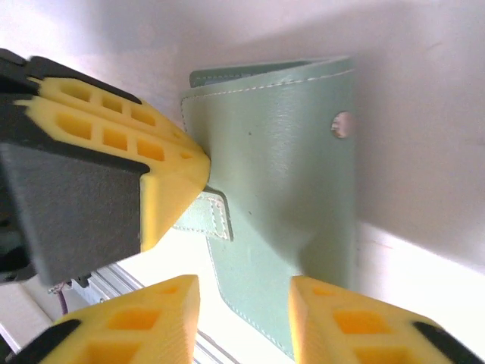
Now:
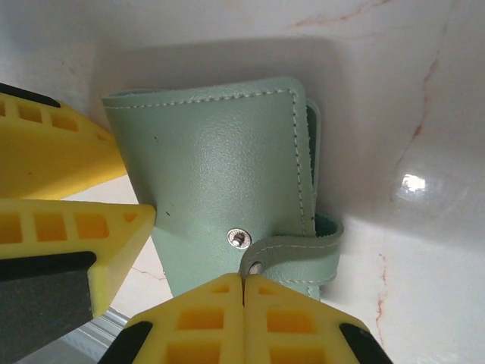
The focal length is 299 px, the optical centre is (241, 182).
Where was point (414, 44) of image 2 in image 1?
out of view
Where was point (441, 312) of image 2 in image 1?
out of view
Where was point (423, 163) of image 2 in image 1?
out of view
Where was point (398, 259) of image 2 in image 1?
out of view
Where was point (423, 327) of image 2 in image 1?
out of view
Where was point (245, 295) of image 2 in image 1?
on the gripper
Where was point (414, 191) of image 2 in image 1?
out of view
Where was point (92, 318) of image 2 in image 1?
on the gripper
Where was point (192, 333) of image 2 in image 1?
on the gripper
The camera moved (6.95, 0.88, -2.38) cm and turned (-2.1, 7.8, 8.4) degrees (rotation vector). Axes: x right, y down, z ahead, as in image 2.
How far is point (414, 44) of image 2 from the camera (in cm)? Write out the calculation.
Match in image 1: out of view, so can't triangulate
Depth ≈ 7.2 cm
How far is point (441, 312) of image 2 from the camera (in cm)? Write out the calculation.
Match in image 1: out of view, so can't triangulate
Depth ≈ 10.9 cm
